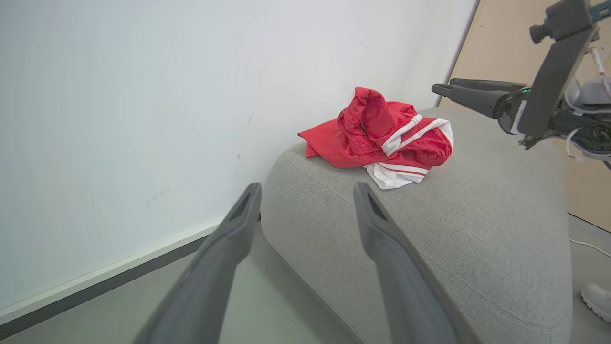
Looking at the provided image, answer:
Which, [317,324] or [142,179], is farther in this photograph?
[317,324]

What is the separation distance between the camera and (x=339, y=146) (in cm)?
40.6

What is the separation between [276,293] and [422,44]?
1070mm

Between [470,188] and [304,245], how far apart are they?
323 millimetres

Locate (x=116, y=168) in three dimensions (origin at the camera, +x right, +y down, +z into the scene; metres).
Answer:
(-0.336, -0.023, 0.392)

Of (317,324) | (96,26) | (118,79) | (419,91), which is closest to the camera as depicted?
(96,26)

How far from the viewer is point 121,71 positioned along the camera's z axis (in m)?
0.34

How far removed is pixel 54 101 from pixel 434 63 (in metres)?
1.32

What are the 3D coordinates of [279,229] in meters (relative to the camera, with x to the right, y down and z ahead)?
(-0.057, 0.099, 0.484)

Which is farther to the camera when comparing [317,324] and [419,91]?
[419,91]

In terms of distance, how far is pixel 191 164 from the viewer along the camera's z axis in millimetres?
487

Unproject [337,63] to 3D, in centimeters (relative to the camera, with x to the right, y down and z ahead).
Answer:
(8.5, -33.7, 64.9)

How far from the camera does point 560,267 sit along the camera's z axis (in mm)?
309

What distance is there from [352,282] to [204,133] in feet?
1.33

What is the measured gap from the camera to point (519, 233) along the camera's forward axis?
0.34 meters

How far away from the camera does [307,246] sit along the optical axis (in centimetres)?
43.8

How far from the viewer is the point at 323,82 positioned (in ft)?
2.13

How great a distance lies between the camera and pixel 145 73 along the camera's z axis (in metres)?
0.36

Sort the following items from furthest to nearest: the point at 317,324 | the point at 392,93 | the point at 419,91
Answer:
1. the point at 419,91
2. the point at 392,93
3. the point at 317,324

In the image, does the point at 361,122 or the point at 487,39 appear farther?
the point at 487,39

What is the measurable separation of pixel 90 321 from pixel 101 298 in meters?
0.05

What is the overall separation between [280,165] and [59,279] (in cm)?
47.1

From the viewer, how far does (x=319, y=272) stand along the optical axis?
0.43 m
